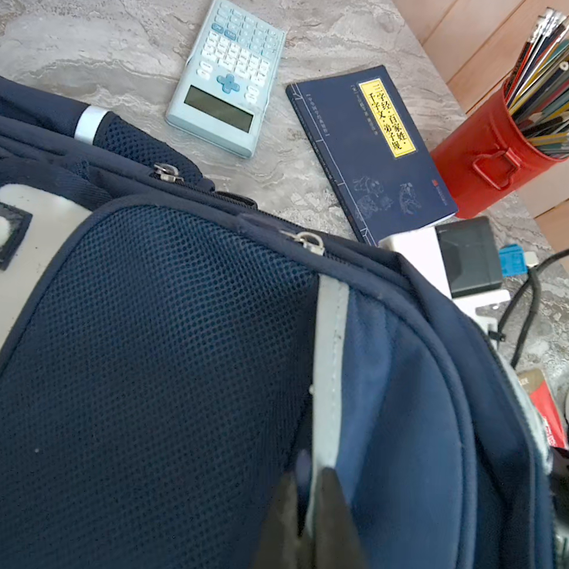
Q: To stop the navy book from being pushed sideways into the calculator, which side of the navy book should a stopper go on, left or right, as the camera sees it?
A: left
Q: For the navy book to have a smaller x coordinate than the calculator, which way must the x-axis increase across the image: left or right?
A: left
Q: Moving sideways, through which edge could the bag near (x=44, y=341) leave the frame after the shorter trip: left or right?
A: left
